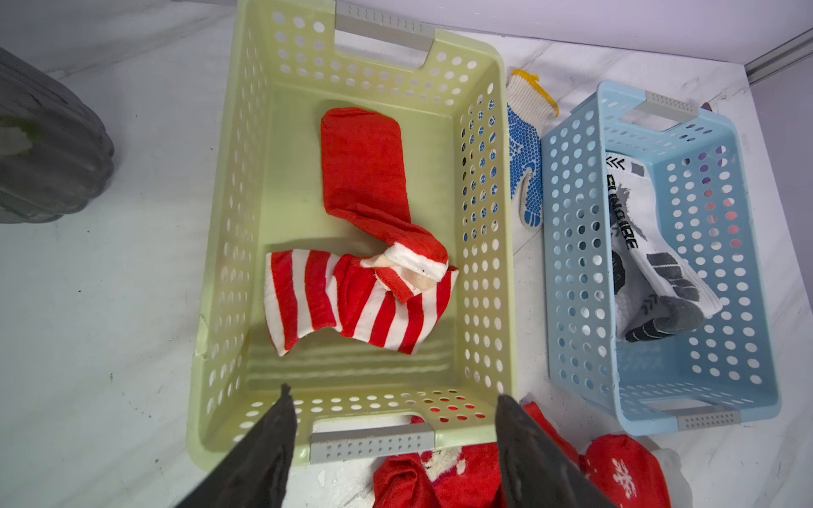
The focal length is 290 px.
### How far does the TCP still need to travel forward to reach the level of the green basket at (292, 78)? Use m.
Roughly 0.245m.

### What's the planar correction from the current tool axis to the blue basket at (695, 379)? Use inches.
The sideways and vertical offset from the gripper's axis to the blue basket at (695, 379) is 13.8in to the right and 7.6in down.

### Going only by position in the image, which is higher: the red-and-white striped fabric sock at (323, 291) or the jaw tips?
In the image, the red-and-white striped fabric sock at (323, 291) appears higher than the jaw tips.

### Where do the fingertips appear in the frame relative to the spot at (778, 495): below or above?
The fingertips appear above the spot at (778, 495) in the frame.

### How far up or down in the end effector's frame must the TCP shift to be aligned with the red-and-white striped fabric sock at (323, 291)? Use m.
The TCP, moving up or down in the tool frame to center on the red-and-white striped fabric sock at (323, 291), needs to go 0.036m down.

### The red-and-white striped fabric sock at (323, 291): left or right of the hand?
For the red-and-white striped fabric sock at (323, 291), it's left.

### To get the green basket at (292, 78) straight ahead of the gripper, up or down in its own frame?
In the gripper's frame, the vertical direction toward the green basket at (292, 78) is up.

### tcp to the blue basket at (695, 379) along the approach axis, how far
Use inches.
The blue basket at (695, 379): 6.8in.

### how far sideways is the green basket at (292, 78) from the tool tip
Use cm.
10.1cm to the left, roughly.

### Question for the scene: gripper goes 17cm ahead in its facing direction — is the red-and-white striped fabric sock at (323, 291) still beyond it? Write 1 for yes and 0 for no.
0

